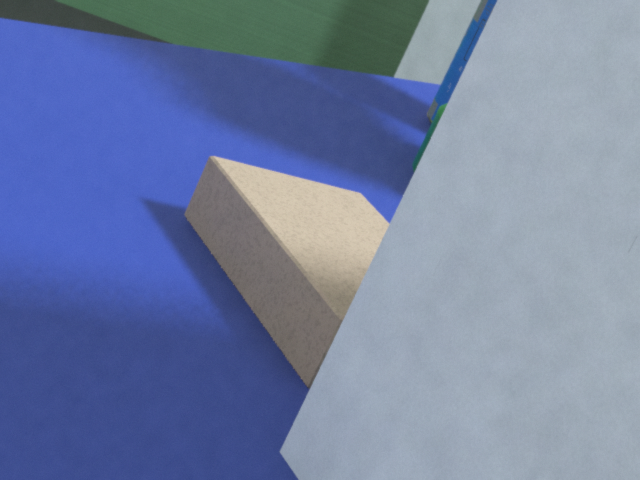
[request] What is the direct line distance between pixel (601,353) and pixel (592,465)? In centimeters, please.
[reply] 2.1 cm.
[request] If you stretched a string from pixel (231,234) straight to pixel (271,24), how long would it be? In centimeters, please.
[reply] 329.8 cm.
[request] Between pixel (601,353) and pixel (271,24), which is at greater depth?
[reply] Pixel (271,24).
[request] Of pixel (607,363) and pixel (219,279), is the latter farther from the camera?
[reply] Yes.
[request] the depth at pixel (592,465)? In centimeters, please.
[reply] 27.2 cm.
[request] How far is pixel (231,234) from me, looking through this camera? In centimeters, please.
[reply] 44.9 cm.
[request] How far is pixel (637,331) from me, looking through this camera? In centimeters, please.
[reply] 26.9 cm.
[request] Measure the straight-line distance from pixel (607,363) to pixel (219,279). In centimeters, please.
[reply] 19.0 cm.
